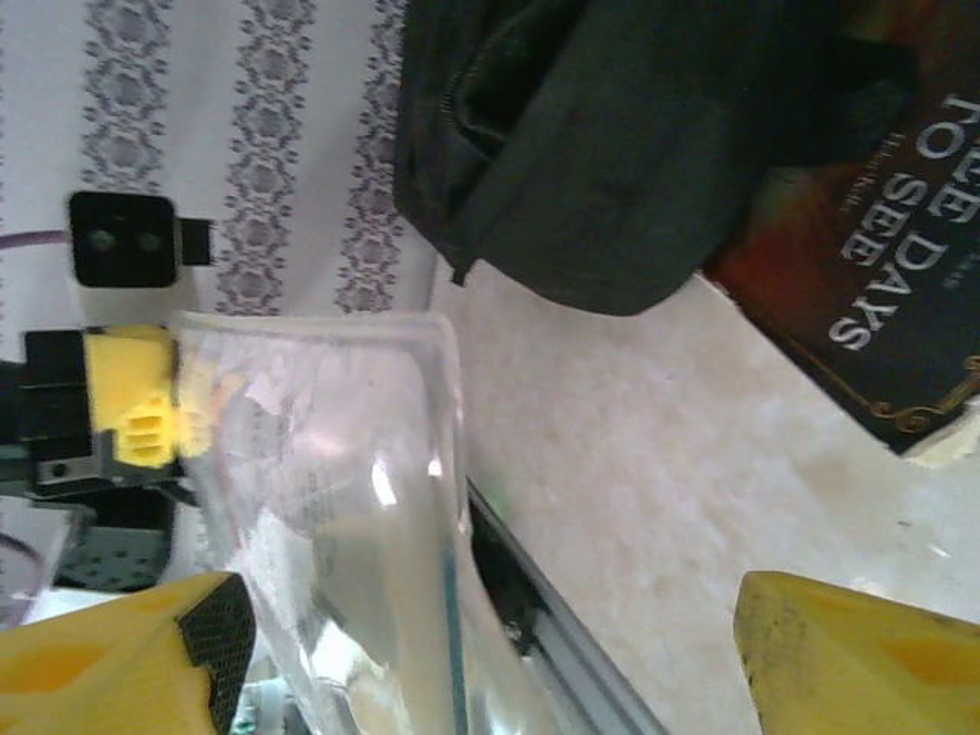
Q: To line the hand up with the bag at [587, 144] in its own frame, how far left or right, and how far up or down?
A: 3.8 cm to the right; 5.1 cm up
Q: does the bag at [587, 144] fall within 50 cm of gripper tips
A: Yes
